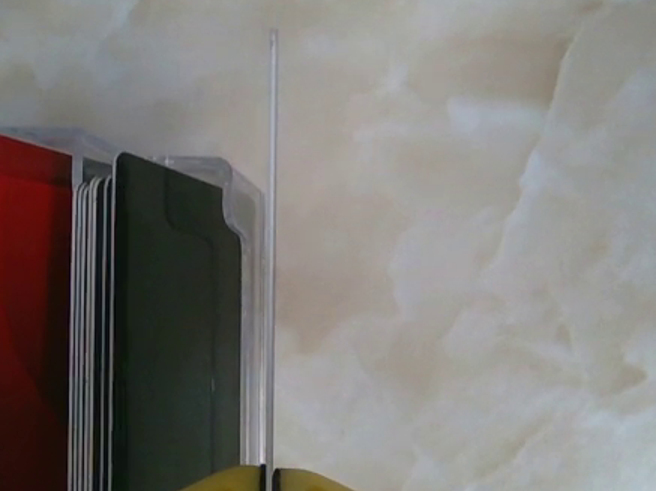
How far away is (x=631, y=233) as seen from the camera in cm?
16.1

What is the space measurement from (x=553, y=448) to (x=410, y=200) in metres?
0.074

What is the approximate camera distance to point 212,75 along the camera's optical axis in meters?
0.161

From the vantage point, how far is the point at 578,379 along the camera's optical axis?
157 millimetres

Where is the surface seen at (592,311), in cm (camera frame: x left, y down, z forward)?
(-6.8, 1.7, 15.9)

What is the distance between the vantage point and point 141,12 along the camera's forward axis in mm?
161

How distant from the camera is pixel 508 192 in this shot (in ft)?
0.528

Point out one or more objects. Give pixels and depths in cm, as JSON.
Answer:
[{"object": "thin sheet", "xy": [272, 266], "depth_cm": 15.6}]

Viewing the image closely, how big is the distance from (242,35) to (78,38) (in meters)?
0.045

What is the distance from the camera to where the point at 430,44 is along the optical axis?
0.539ft

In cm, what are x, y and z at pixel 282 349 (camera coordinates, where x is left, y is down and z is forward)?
(1.2, 2.7, 15.4)

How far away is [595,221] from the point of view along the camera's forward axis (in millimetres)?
161

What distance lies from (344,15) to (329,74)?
0.054 ft

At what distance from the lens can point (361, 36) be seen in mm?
164

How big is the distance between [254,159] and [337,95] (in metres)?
0.028
